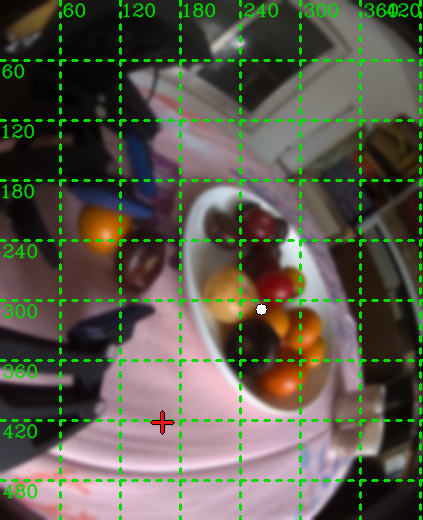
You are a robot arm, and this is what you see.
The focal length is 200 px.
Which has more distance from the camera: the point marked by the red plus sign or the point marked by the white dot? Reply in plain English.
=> Of the pair the point marked by the white dot and the point marked by the red plus sign, the one farther out is the point marked by the white dot.
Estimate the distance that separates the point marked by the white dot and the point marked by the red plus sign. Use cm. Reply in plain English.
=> A string stretched from the point marked by the white dot to the point marked by the red plus sign would measure 11.1 cm.
